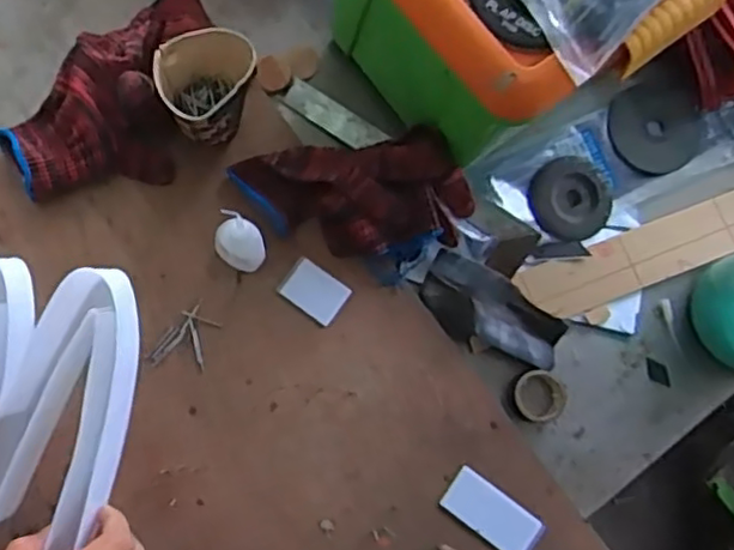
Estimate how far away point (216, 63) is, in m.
0.593
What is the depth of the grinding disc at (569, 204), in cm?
67.6
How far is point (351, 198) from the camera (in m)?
0.609
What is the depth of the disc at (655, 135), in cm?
69.6
